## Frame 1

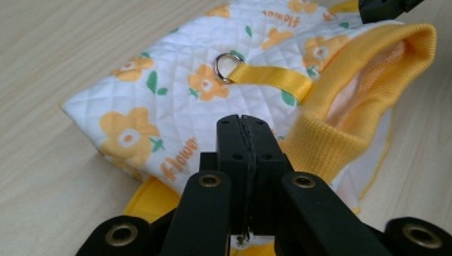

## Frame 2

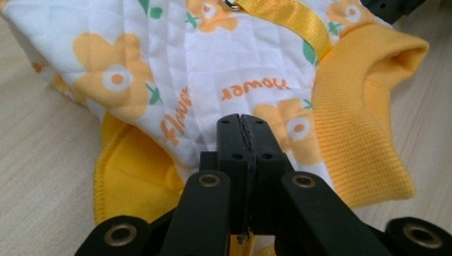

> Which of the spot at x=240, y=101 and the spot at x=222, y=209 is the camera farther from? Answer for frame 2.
the spot at x=240, y=101
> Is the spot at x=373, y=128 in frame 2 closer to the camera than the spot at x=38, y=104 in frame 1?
yes
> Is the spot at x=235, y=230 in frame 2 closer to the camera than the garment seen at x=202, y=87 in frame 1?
yes
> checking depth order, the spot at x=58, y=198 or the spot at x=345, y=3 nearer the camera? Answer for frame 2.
the spot at x=58, y=198
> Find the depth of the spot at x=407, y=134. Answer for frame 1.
217 mm
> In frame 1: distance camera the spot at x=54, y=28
208 mm
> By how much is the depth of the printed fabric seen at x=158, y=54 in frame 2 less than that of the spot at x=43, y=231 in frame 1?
36 mm
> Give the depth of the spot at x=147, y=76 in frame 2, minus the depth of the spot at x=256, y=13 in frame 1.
-109 mm
